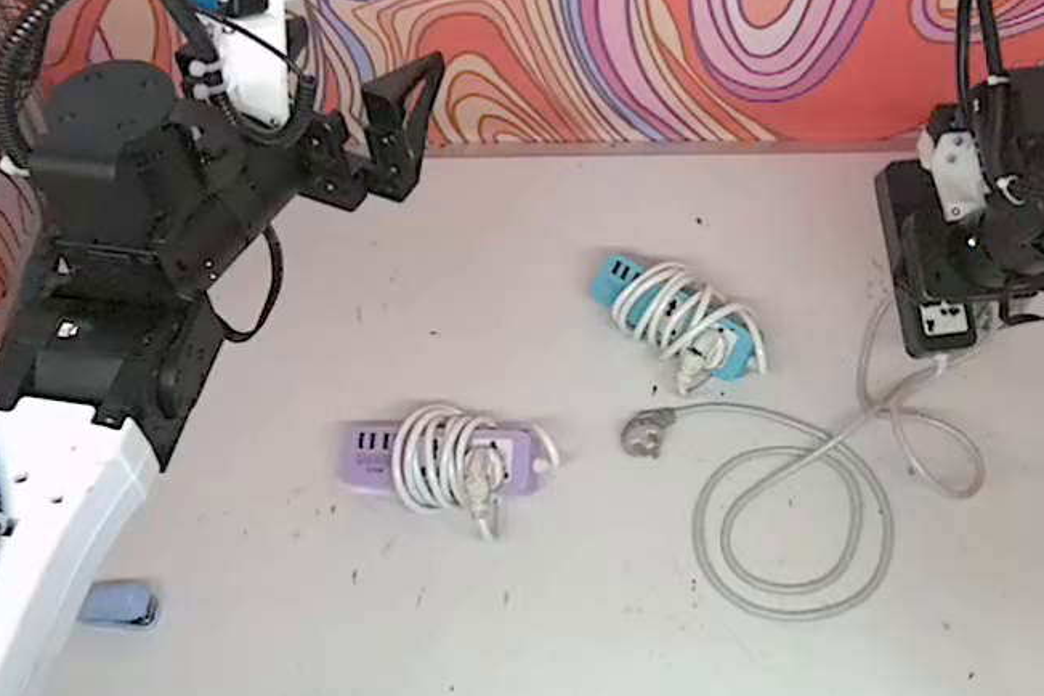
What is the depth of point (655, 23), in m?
1.153
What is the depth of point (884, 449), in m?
0.999
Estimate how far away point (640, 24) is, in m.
1.154
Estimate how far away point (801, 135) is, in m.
1.263
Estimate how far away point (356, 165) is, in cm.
63.2
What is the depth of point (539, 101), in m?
1.222
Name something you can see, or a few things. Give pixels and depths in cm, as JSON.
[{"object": "blue power strip with cord", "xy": [708, 340], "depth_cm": 99.7}, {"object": "purple power strip with cord", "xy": [445, 459], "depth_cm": 92.0}]
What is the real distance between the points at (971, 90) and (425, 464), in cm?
48.7
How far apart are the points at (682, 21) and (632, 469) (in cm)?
44.6
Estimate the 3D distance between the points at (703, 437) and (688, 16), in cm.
41.7
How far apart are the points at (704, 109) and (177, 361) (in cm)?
80.5
